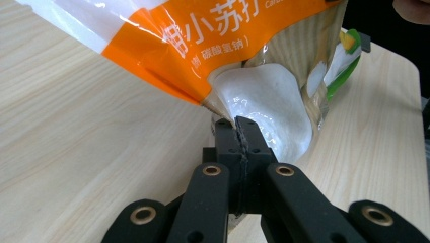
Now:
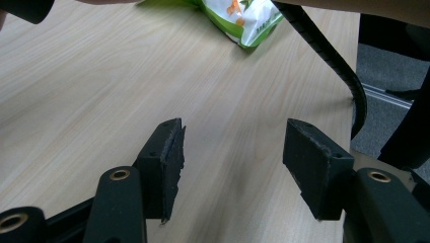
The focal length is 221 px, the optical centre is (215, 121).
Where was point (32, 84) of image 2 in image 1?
[14, 139]
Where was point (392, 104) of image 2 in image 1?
hidden
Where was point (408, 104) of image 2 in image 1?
hidden
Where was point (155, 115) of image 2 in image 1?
hidden
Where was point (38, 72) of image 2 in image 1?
[24, 117]
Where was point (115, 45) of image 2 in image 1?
[134, 82]
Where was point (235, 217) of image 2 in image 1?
out of view
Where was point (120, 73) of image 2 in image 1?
[139, 132]
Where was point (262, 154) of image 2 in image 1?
out of view
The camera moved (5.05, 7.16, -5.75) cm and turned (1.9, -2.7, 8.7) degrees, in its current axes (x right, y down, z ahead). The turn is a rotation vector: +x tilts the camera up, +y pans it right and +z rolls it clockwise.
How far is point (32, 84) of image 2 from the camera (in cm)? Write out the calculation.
Match in image 1: (14, 139)
Lens distortion: small
Corrected for the turn = (14, 139) rotated by (-1.9, 2.7, -8.7) degrees = (37, 174)
Shift in y = 174 - 84 = 90 px
Pixels from centre = 174 - 121 = 53 px
Depth = (focal length * move down - pixels from centre * move ahead) / shift = (221 * 7.16 - 53 * (-5.75)) / 90 = (1582.36 - (-304.75)) / 90 = 1887.11 / 90 = 21.0 cm
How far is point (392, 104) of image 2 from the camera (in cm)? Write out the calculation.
Match in image 1: hidden, so can't triangulate
Depth by eye ~ 110.5 cm
